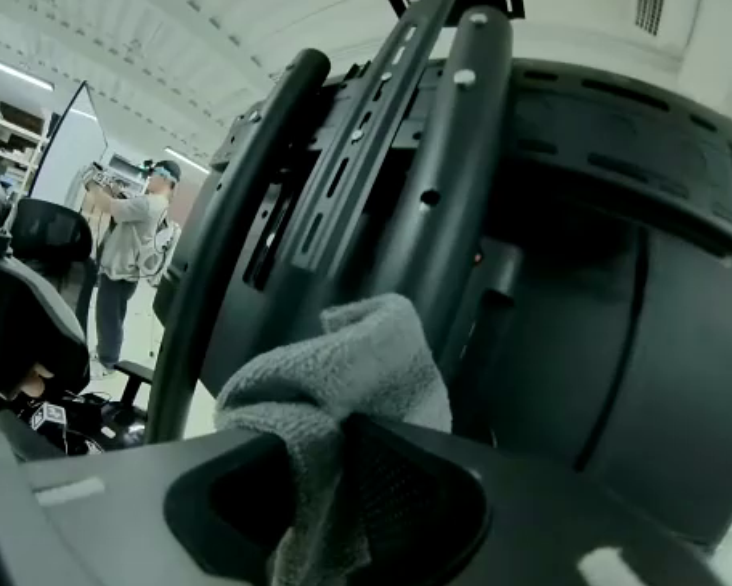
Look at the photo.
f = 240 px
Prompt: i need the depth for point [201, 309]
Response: 20.8cm

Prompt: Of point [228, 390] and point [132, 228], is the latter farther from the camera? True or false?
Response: true

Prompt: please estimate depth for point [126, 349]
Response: 165.1cm

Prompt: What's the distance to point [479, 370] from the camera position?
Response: 19.5cm

